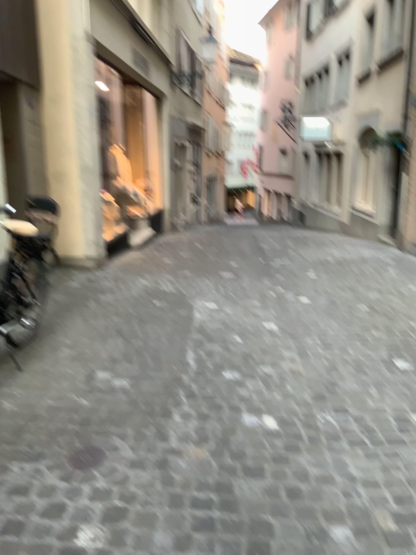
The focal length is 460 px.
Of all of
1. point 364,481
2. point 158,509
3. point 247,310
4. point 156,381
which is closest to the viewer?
point 158,509

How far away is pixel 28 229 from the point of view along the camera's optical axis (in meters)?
3.11

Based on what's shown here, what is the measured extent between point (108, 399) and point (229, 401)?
714mm

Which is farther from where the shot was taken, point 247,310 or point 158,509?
point 247,310

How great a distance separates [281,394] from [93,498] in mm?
1325

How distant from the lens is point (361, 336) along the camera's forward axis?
3.87 m

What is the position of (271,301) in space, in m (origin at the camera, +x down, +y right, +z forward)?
(0.27, 0.65, 4.88)

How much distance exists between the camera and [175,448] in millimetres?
2273

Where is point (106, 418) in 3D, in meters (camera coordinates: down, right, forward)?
(0.77, -0.56, 2.52)

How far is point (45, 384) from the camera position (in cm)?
287

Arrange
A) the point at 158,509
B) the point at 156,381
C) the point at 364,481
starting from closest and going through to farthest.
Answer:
the point at 158,509 < the point at 364,481 < the point at 156,381

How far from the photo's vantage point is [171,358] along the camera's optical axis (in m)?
3.33

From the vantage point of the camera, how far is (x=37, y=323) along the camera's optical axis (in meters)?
3.68

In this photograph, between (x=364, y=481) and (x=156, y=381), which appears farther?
(x=156, y=381)

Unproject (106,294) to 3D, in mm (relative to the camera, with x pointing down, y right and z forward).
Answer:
(197, -1064, 4801)

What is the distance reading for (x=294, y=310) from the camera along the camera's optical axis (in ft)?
15.0

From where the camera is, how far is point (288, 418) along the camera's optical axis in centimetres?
259

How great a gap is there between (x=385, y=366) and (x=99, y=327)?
2251 millimetres

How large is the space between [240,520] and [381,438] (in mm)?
980

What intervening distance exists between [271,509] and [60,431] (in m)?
1.14

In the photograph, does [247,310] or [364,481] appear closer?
[364,481]

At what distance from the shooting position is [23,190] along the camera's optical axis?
11.9 ft

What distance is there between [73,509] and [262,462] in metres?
0.87
